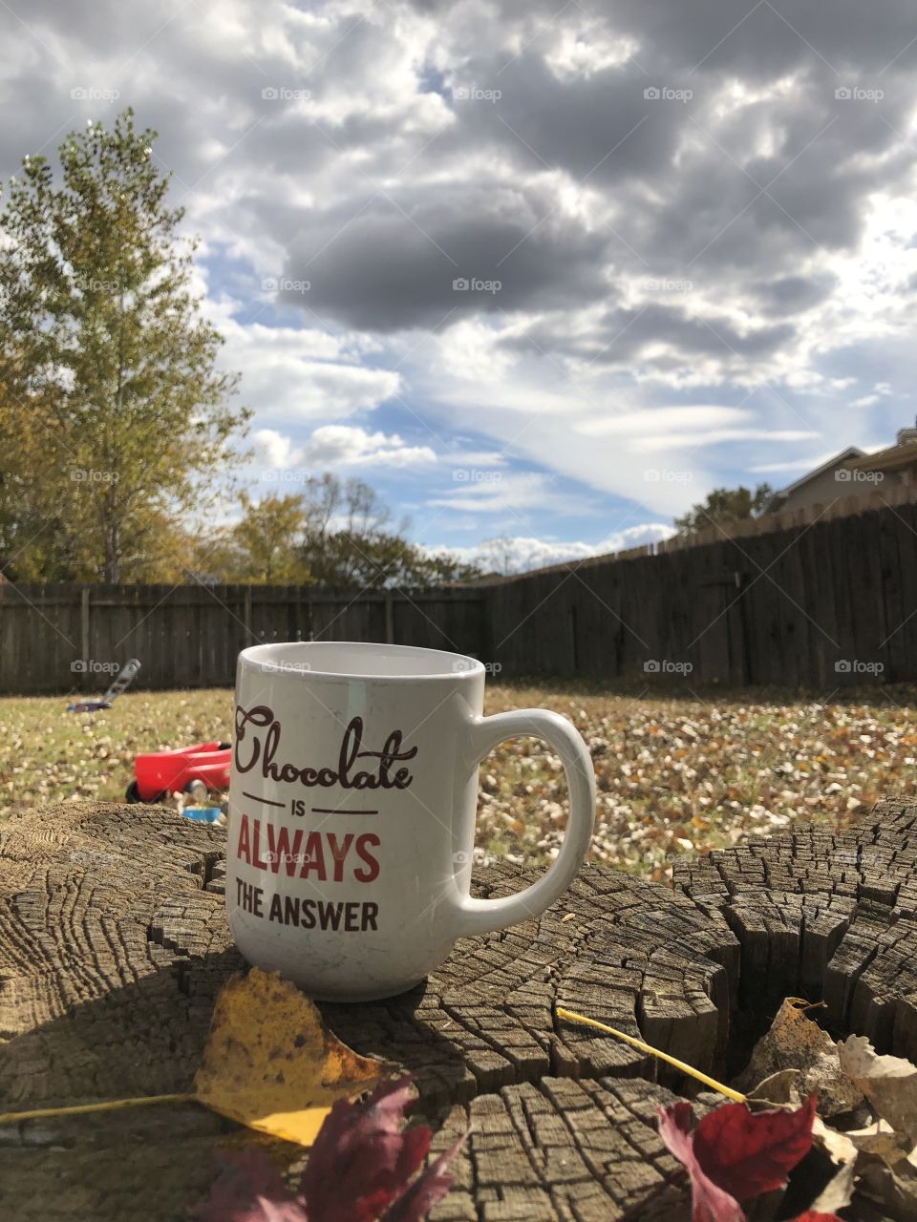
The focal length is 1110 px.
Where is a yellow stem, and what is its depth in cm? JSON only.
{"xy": [653, 1052], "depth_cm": 33.7}
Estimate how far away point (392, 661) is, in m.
0.437
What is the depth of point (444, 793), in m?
0.375
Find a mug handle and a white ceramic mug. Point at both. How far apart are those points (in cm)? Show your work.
Mug handle: at (575, 826), depth ≈ 36.9 cm
White ceramic mug: at (373, 811), depth ≈ 36.0 cm
Offset in the image plane ≈ 6.7 cm
Depth offset = 36.9 - 36.0 = 0.9 cm
Straight-line distance = sqrt(offset in the image plane^2 + depth offset^2) = sqrt(6.7^2 + 0.9^2) = 6.8 cm
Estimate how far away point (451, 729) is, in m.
0.375
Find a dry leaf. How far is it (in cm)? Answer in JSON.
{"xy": [275, 1059], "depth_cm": 31.7}
